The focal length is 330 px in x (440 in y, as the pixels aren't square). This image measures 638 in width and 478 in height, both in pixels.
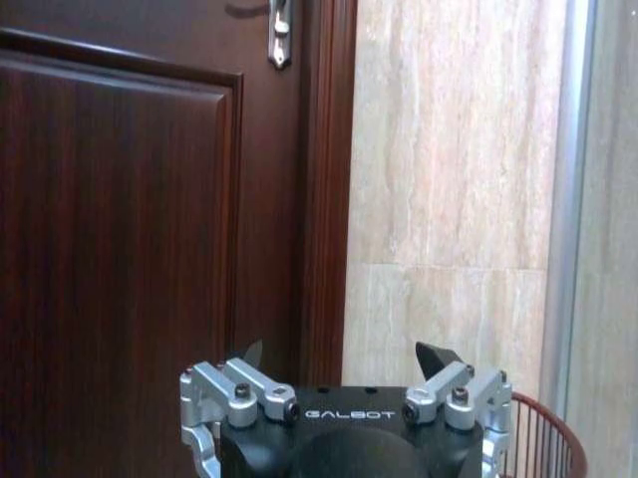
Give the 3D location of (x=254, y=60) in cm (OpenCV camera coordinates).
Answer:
(-13.7, -26.6, 63.9)

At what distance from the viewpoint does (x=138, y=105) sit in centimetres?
58.7

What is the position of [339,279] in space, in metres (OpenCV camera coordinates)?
(0.027, 0.052, 0.583)

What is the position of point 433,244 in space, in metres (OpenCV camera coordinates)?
(0.217, 0.006, 0.649)

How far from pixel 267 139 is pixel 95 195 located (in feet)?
1.046

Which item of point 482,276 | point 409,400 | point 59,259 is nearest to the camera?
point 409,400

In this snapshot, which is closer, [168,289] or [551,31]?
[168,289]

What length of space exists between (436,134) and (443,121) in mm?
25

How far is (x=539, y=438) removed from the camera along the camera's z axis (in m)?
0.632

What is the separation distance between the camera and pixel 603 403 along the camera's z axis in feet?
2.561

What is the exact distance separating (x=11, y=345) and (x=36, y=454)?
15.3cm

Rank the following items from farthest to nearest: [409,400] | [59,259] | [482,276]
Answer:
[482,276], [59,259], [409,400]

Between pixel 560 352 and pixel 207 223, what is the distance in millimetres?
771

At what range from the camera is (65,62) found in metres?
0.552

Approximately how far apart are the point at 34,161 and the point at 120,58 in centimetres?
19.5

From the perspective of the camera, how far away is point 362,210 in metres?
0.607

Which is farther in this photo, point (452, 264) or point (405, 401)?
point (452, 264)

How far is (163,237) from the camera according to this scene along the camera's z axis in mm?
611

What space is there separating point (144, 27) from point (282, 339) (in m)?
0.512

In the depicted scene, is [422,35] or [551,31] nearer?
[422,35]

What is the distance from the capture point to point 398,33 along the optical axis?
61.4 cm

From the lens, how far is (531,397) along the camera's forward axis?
72.4 centimetres

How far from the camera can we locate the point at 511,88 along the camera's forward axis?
688mm
